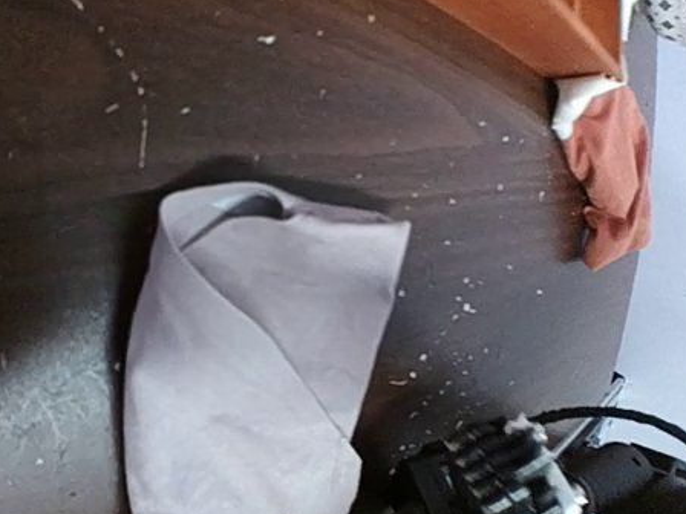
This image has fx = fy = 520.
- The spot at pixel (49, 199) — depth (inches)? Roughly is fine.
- About 4 in
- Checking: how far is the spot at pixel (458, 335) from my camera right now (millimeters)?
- About 262 mm
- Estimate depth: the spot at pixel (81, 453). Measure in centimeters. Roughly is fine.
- About 12 cm
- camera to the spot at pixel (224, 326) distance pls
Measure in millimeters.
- About 136 mm
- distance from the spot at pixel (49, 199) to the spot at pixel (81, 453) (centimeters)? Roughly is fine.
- About 7 cm
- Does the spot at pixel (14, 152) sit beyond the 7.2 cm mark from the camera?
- Yes
